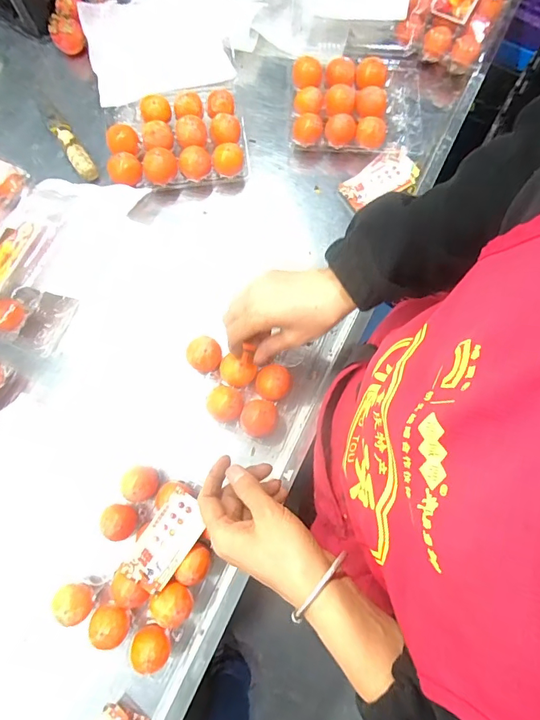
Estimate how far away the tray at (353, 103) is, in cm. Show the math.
Endpoints: (291, 72), (415, 72)
True span ≈ 18.4 cm
Apparent span = 415 - 291 = 124 px
Focal length ≈ 420 px
Depth = focal length * true span / apparent span = 420 * 18.4 / 124 = 62.3 cm
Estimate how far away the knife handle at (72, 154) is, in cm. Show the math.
Endpoints: (54, 118), (94, 182)
True span ≈ 10.7 cm
Apparent span = sqrt((94 - 54)^2 + (182 - 118)^2) = 75 px
Depth = focal length * true span / apparent span = 420 * 10.7 / 75 = 59.9 cm
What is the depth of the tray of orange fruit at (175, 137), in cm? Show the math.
Endpoints: (105, 137), (243, 137)
True span ≈ 19.5 cm
Apparent span = 243 - 105 = 138 px
Depth = focal length * true span / apparent span = 420 * 19.5 / 138 = 59.3 cm
